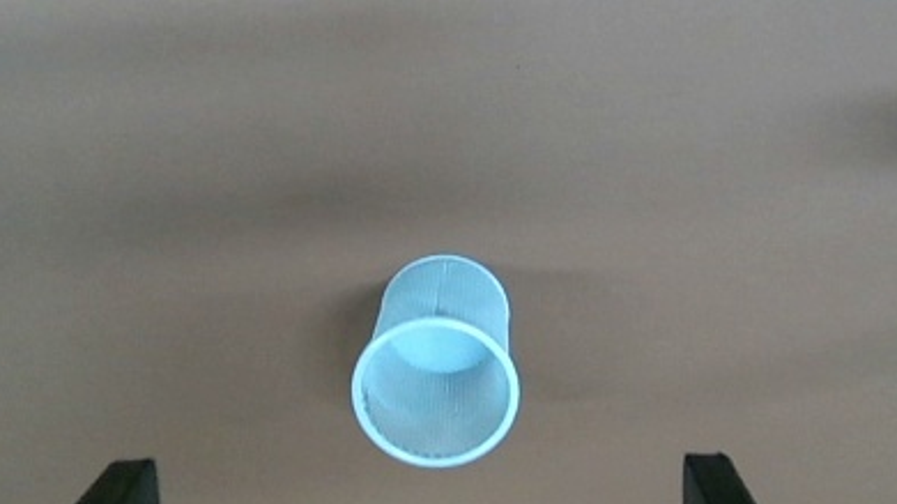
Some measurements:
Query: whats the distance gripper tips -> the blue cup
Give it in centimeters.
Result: Something like 39.7 cm.
